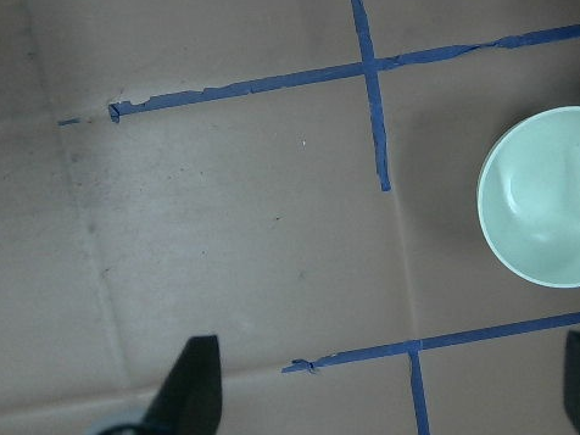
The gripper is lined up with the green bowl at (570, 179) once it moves 16.8 centimetres right and 0.0 centimetres up.
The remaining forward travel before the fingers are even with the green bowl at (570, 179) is 29.8 centimetres.
